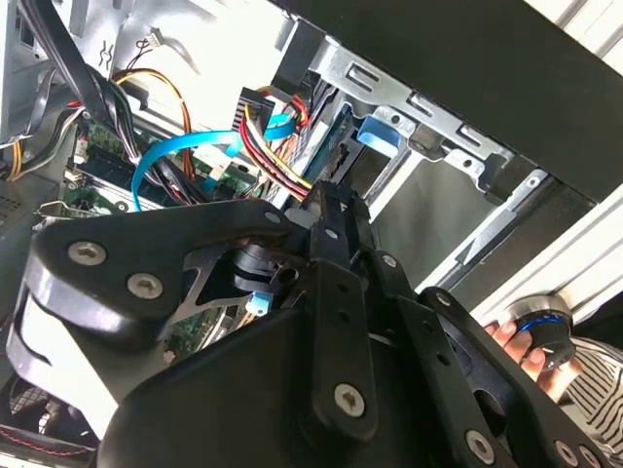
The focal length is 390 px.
1. What depth would a depth sensor at the camera report for pixel (417, 232)? No need to be exact.
That's 26 cm.
2. Depth to pixel (508, 399), please. No need to be exact.
I'd say 9 cm.
3. camera to pixel (196, 167) distance pls
No need to be exact.
Roughly 28 cm.
4. Which lies at the greater depth: pixel (420, 200) or pixel (389, 367)?
The farther one is pixel (420, 200).
5. How far away from the viewer does pixel (402, 395) sit? No need to be exact.
Maybe 8 cm.
